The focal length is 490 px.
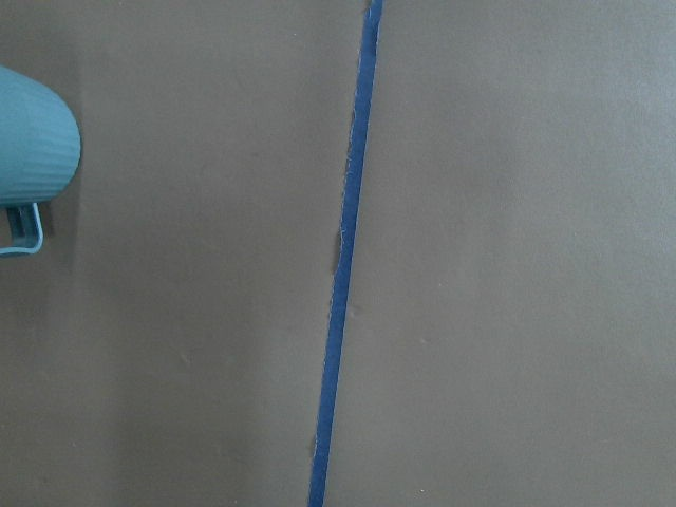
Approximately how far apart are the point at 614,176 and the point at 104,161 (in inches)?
12.48

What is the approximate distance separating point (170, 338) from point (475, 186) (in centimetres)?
21.6

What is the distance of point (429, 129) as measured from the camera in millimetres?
301

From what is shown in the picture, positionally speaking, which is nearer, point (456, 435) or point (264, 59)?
point (264, 59)

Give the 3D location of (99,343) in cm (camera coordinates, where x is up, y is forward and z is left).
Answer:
(-5.9, 31.3, 15.4)

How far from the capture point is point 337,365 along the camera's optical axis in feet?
1.034

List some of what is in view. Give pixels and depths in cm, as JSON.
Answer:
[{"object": "cup", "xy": [33, 137], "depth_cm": 25.4}]

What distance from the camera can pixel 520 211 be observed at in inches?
12.08

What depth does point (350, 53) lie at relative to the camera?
29.5cm

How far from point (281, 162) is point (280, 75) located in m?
0.052

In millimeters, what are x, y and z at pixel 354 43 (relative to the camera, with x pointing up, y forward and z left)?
(126, 295, -9)

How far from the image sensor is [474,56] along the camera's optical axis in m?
0.296

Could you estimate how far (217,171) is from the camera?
0.302 metres

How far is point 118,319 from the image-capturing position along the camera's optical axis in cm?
31.2

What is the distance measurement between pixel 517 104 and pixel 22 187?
11.30 inches

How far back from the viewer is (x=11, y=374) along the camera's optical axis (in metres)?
0.314

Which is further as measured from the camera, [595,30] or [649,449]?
[649,449]

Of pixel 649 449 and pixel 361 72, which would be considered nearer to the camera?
pixel 361 72
